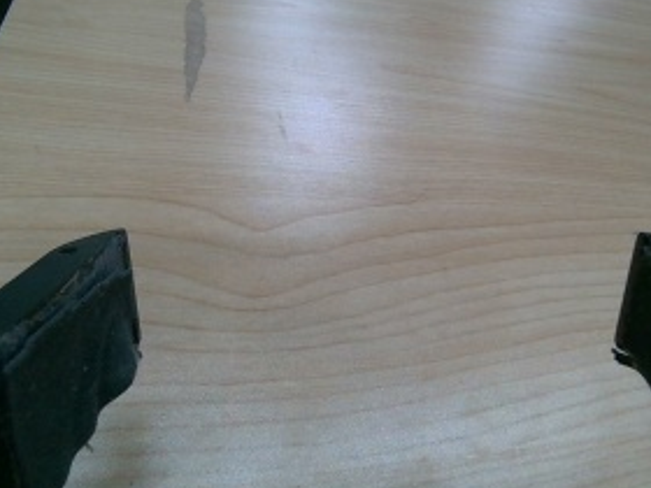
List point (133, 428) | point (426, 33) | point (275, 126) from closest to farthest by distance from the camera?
point (133, 428), point (275, 126), point (426, 33)

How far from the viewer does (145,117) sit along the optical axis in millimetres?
178

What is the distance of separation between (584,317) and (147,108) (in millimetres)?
166

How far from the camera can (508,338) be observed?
5.86 inches

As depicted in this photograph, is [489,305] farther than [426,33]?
No

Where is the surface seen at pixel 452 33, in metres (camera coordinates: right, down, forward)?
(0.072, -0.120, 0.286)

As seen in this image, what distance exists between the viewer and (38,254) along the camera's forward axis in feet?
0.43

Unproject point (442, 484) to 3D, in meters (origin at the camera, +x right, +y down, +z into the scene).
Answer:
(0.027, 0.056, 0.116)

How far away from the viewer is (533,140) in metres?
0.23

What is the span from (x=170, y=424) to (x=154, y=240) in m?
0.05

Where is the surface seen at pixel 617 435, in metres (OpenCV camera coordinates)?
(0.079, 0.052, 0.135)

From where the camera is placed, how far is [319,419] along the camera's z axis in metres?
0.12

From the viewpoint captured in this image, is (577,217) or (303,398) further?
(577,217)

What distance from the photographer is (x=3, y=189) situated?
0.14m

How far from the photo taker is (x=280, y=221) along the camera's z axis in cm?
16.0

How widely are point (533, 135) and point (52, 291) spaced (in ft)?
0.71

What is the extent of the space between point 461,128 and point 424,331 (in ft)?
0.37

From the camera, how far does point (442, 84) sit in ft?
0.80

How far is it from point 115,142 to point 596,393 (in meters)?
0.17

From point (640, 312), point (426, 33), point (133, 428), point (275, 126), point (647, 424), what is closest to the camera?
point (640, 312)

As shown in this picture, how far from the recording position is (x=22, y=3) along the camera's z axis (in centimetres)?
20.9

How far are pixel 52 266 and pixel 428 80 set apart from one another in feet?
0.68

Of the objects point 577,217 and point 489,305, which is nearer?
point 489,305
